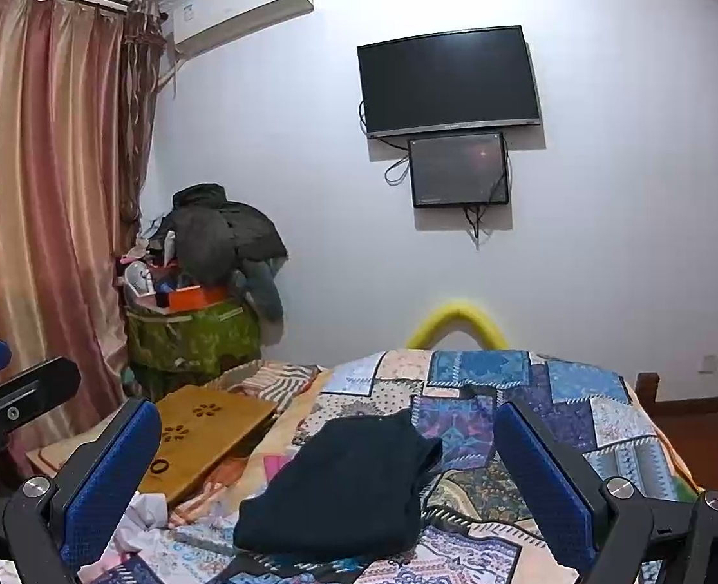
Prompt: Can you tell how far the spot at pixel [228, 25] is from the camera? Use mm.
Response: 1573 mm.

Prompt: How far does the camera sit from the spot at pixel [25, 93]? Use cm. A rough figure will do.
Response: 112 cm.

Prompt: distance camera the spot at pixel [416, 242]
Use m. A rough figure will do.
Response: 1.65 m.

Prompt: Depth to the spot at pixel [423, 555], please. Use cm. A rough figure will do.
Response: 41 cm.

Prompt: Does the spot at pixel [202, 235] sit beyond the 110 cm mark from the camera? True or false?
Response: True.

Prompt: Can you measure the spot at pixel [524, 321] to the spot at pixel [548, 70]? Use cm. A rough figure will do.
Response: 103 cm.

